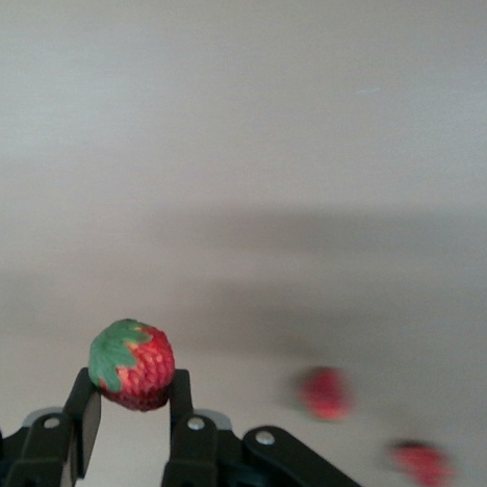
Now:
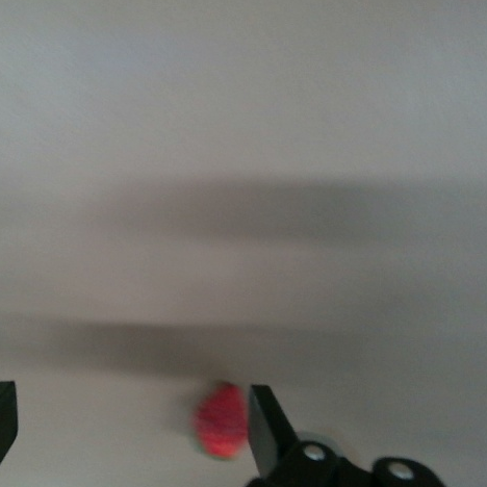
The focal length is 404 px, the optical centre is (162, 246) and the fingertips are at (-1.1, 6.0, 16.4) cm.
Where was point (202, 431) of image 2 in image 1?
[309, 399]
